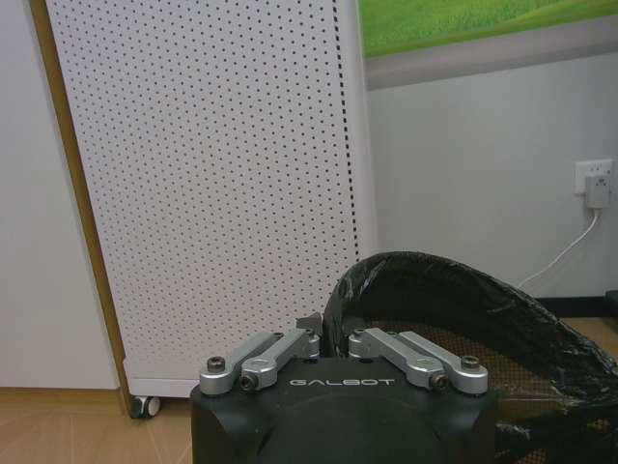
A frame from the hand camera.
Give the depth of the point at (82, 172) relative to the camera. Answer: Close to 72.9 cm.
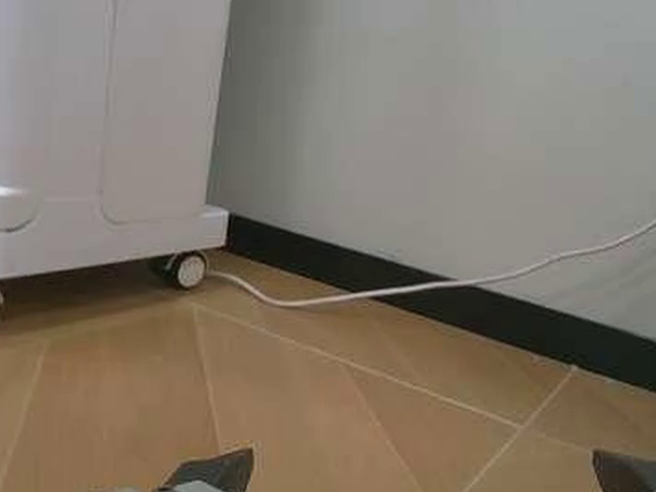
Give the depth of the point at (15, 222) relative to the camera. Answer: Close to 63.4 cm.
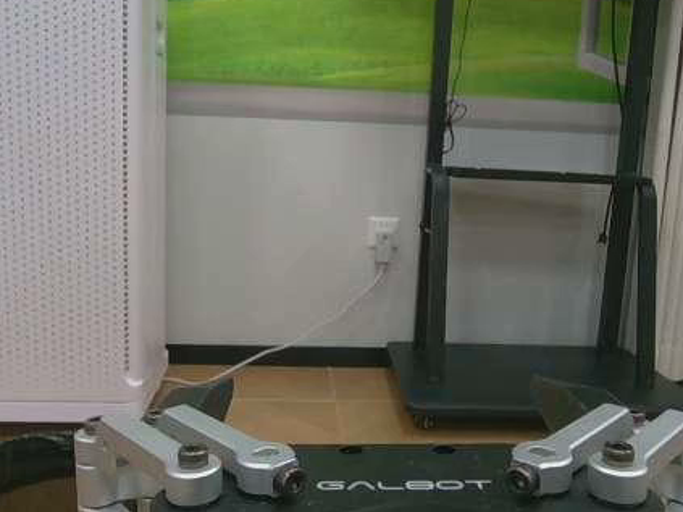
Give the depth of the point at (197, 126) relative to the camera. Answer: Close to 164.2 cm.
